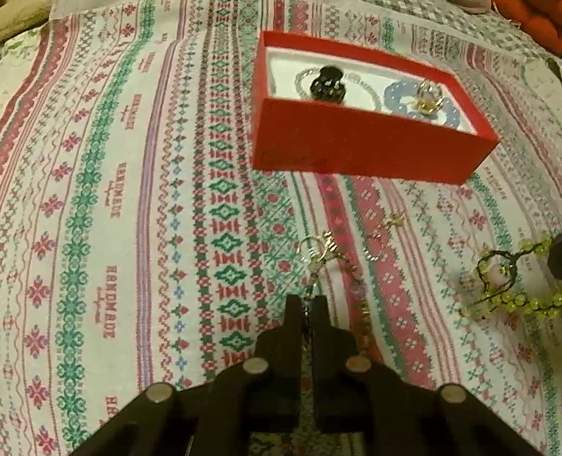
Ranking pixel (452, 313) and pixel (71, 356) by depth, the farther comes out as pixel (452, 313).
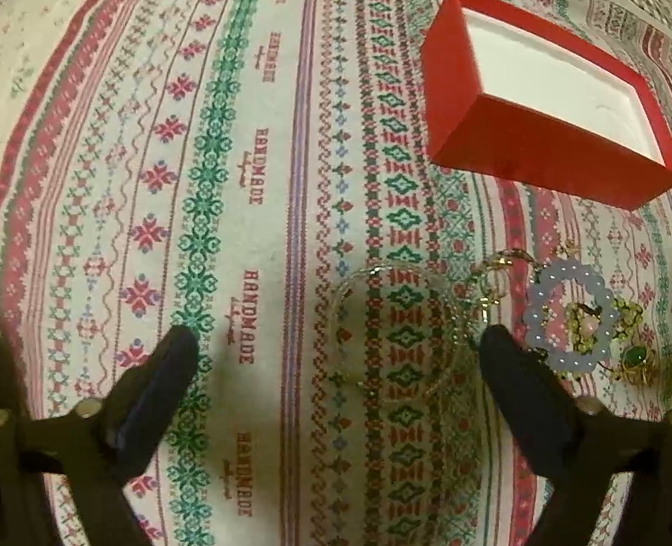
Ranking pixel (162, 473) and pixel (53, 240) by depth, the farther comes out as pixel (53, 240).
